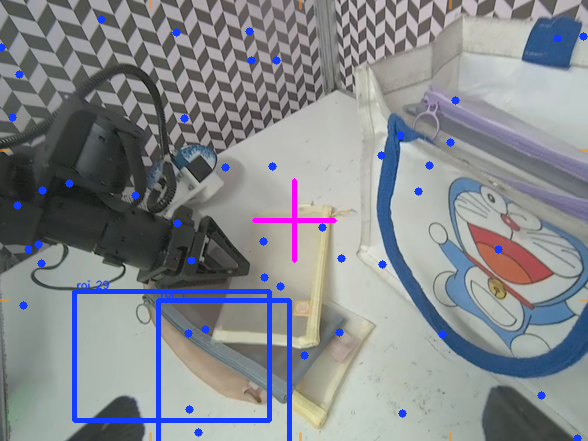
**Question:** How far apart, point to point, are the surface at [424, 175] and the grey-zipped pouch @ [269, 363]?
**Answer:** 24.7 cm

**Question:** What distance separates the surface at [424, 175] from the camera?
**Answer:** 27.2 cm

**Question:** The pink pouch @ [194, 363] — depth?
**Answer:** 39.5 cm

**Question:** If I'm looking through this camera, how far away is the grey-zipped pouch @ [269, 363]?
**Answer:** 38.2 cm

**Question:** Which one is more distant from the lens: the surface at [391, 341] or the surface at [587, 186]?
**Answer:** the surface at [391, 341]

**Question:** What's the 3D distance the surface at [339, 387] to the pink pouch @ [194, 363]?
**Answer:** 16.4 cm

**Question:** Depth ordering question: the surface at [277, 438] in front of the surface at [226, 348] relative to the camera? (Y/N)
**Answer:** Y

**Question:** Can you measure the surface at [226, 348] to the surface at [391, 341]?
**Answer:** 18.3 cm

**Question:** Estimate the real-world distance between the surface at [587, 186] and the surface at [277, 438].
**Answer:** 31.7 cm

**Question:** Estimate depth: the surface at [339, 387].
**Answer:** 36.0 cm

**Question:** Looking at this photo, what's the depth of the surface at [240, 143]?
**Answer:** 71.8 cm

